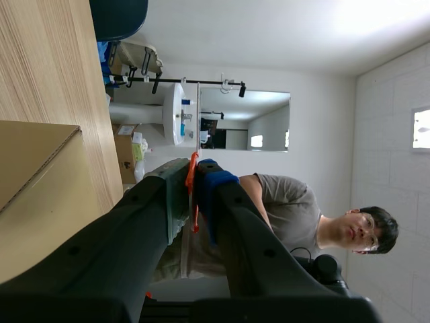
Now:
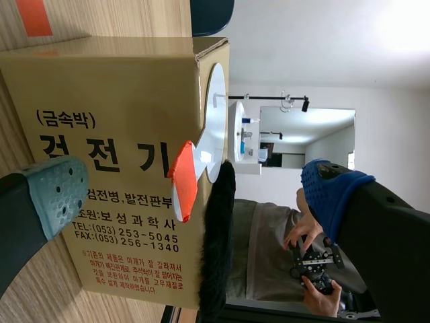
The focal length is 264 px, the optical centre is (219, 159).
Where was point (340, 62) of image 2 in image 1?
[276, 47]
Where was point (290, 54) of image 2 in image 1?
[228, 36]
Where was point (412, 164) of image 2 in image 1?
[338, 143]
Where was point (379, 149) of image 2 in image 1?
[311, 130]
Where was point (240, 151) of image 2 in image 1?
[180, 133]
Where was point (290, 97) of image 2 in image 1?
[227, 82]
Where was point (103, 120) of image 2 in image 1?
out of view
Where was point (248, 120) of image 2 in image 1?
[188, 102]
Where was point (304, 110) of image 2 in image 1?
[241, 95]
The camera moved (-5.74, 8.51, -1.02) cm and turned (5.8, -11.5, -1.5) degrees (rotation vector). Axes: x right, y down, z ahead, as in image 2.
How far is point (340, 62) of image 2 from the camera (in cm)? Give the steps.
Same point in image 1: (276, 47)
Lens distortion: small
With the camera's turn undone = (276, 47) rotated by (-5.8, 11.5, 1.5) degrees = (334, 73)
Disparity in y = 73 - 62 = 11 px
Pixels from centre = 73 - 159 = -86 px
Depth = (focal length · move down - pixels from centre · move ahead) / disparity = (264 · 8.51 - (-86) · (-1.02)) / 11 = (2246.64 - 87.72) / 11 = 2158.92 / 11 = 196.3 cm
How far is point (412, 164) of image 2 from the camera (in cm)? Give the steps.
Same point in image 1: (338, 143)
Lens distortion: too large to triangulate
Estimated depth ≈ 229.9 cm
